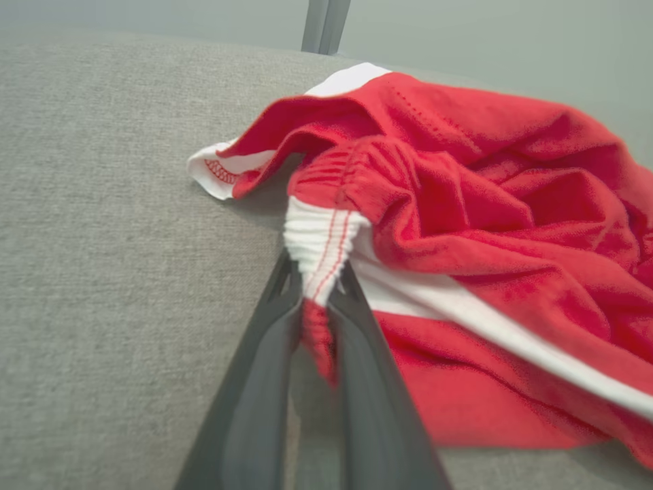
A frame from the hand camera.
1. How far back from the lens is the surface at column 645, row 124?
36.5cm
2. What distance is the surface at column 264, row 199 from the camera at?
14.3cm
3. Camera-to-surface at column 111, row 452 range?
8.1cm
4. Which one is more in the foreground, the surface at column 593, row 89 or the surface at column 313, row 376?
the surface at column 313, row 376
